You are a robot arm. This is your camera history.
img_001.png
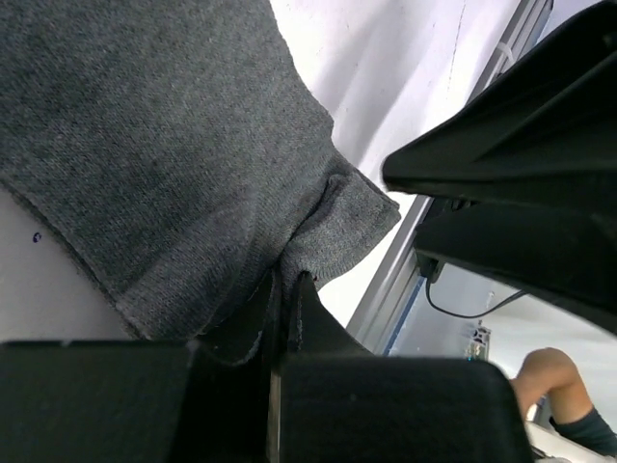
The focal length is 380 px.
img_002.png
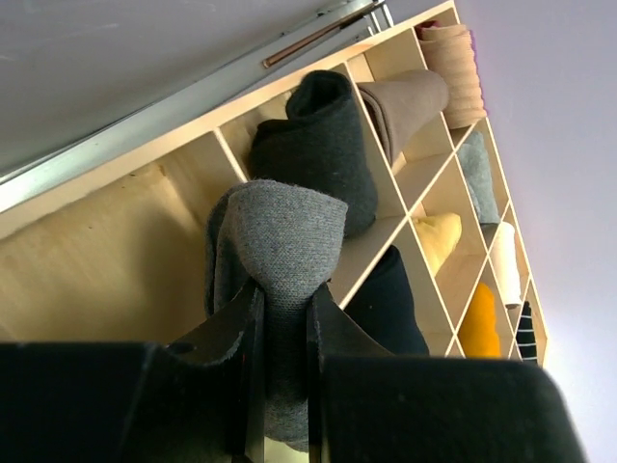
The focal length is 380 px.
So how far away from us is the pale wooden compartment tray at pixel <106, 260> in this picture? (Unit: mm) 161 millimetres
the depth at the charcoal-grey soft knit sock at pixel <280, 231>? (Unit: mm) 117 millimetres
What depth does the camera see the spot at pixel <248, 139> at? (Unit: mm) 219 millimetres
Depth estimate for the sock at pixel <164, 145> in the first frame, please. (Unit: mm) 93 millimetres
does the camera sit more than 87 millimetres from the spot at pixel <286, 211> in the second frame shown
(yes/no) yes
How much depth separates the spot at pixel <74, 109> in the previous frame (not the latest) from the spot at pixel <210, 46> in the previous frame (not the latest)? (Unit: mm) 21 millimetres
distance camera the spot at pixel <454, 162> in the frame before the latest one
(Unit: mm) 113 millimetres
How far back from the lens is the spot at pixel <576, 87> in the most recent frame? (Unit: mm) 368 millimetres
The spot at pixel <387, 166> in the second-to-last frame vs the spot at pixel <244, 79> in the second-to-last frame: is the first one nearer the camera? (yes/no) no
